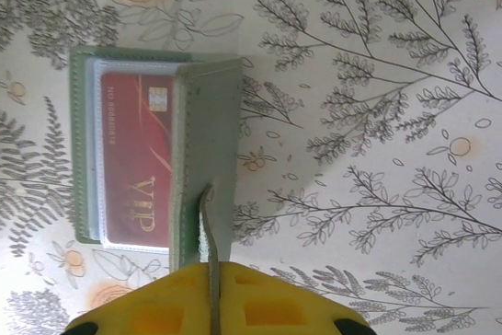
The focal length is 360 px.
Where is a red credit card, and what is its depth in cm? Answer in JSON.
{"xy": [137, 100], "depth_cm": 16.3}
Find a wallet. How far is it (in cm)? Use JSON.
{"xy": [155, 112], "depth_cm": 16.3}
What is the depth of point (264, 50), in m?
0.167
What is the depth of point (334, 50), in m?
0.163
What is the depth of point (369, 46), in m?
0.160
